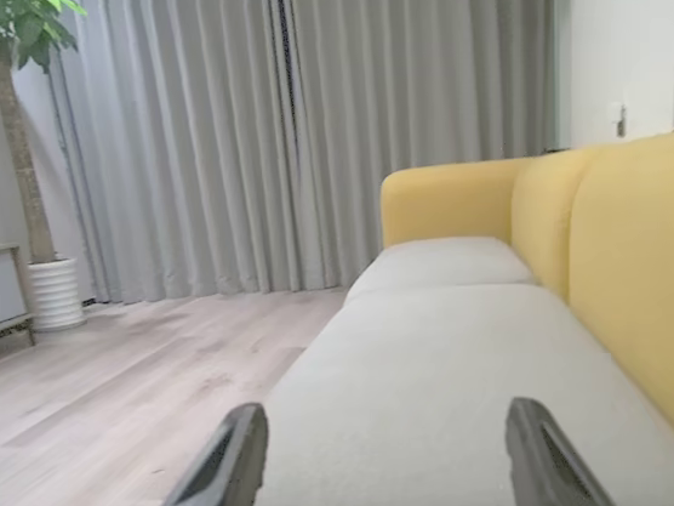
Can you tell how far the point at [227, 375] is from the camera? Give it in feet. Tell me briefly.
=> 7.0 ft.
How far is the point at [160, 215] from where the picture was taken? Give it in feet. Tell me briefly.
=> It's about 12.8 ft away.
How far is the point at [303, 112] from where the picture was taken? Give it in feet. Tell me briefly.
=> It's roughly 12.1 ft from the lens.
